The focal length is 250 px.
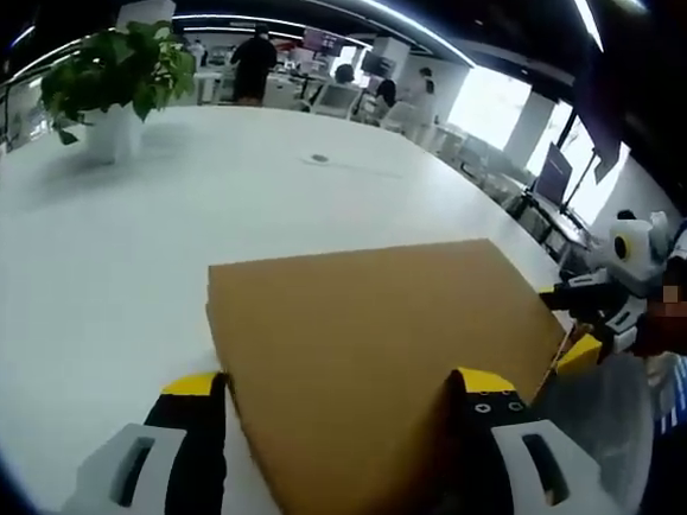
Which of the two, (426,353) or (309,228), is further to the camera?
(309,228)

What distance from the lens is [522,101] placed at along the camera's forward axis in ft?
10.526

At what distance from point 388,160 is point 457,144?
4.470 metres

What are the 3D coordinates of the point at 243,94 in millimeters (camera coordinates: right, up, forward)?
(-1077, 1793, 2155)

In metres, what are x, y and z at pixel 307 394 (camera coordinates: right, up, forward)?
(-0.014, -0.054, 0.088)

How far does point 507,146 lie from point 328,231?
506.4 centimetres

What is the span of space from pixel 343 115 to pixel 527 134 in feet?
12.048

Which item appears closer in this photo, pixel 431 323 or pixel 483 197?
pixel 431 323

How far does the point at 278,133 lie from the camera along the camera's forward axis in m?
0.634

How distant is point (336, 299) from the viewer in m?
0.133

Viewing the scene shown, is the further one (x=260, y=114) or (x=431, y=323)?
(x=260, y=114)

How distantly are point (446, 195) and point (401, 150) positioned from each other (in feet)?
1.186

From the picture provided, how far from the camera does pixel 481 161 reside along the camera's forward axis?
397.7 centimetres

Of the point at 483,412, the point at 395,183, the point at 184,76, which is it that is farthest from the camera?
the point at 395,183

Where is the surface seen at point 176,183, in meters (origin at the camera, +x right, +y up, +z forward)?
(-0.269, 0.122, 0.326)

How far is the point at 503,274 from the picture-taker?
21.7 cm

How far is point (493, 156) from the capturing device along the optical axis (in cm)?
381.7

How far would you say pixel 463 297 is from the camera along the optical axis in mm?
169

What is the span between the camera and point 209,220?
28.7cm

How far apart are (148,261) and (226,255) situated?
0.301 ft

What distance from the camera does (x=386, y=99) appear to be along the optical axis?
2647 mm

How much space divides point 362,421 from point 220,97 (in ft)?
10.602

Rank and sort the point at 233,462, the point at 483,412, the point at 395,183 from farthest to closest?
1. the point at 395,183
2. the point at 233,462
3. the point at 483,412
